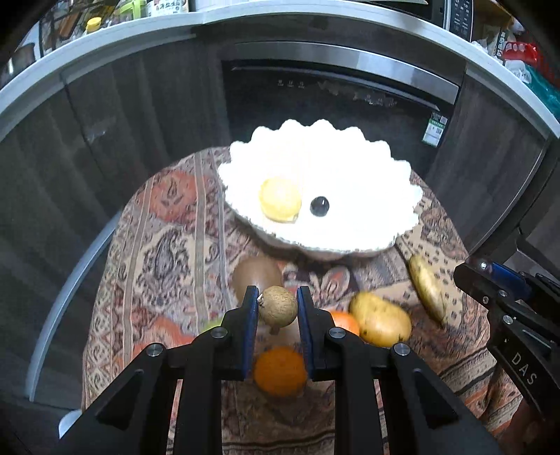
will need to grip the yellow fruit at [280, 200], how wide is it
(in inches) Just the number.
2.1
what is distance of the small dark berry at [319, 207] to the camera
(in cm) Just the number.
28.7
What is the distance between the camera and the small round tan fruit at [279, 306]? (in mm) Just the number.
106
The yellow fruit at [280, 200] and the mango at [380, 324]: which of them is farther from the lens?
yellow fruit
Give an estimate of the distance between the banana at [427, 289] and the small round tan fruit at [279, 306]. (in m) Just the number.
0.214
